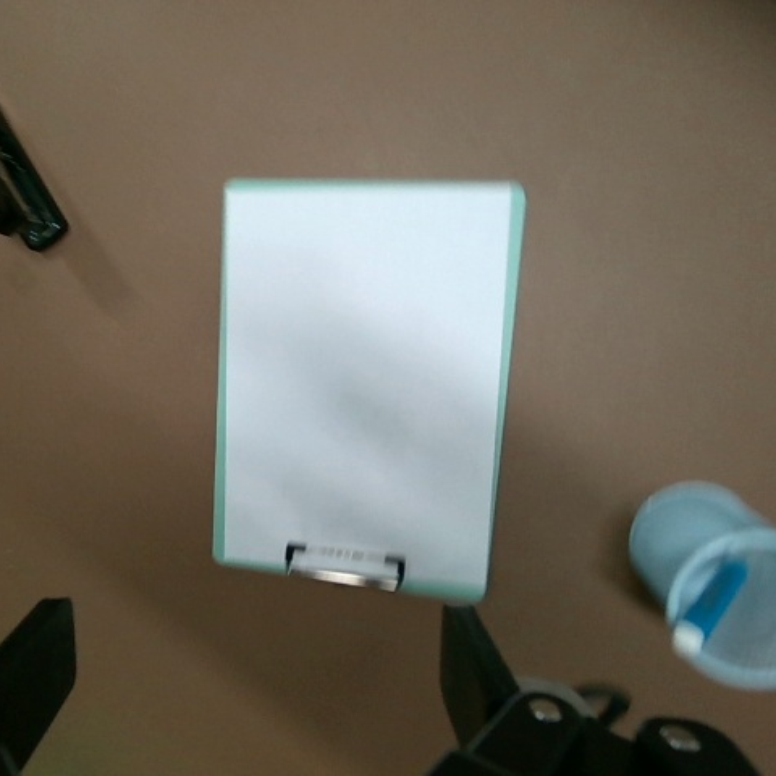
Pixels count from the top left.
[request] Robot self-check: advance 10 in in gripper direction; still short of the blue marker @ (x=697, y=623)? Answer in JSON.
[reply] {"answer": false}
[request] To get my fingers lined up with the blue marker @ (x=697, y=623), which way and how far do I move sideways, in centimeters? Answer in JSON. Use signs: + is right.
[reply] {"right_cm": 23.5}
